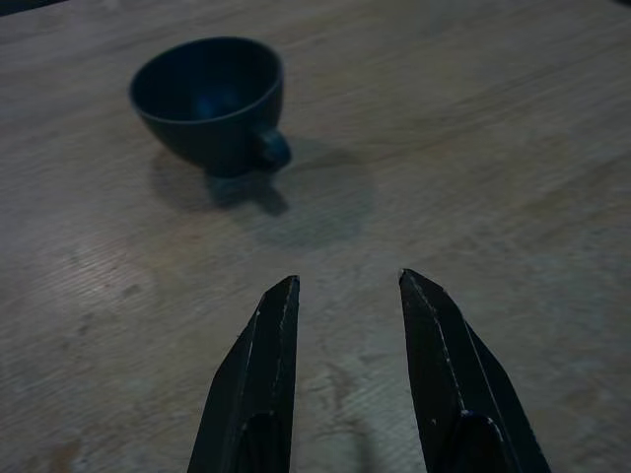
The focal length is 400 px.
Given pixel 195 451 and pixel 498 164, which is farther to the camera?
pixel 498 164

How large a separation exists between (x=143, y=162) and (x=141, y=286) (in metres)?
0.12

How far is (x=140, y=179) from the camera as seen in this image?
0.976 ft

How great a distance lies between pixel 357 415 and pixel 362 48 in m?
0.33

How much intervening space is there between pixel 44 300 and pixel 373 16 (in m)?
0.39

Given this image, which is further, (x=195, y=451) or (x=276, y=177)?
(x=276, y=177)

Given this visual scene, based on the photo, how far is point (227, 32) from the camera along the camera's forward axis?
1.413 feet

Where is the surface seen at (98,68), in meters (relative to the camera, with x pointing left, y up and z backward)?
(0.228, 0.169, -0.406)

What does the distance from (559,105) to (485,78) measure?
2.48 inches

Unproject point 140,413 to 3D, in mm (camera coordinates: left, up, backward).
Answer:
(89, -88, -195)

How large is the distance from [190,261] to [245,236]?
0.04 meters

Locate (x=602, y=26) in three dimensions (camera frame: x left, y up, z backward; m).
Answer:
(-0.261, 0.193, -0.373)

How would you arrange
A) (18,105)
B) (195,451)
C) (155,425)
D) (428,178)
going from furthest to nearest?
(18,105) > (428,178) > (155,425) > (195,451)

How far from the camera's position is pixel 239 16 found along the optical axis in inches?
17.60

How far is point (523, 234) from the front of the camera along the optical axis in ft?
0.79

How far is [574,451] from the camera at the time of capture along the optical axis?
17.2cm

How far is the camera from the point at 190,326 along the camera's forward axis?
22.1 centimetres

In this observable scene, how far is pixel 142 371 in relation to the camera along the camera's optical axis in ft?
0.68

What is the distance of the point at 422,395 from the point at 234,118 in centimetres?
19.3

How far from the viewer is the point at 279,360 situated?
0.07 metres

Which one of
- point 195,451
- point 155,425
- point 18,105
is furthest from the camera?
point 18,105

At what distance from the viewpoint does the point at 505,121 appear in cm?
30.3

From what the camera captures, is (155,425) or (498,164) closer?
(155,425)
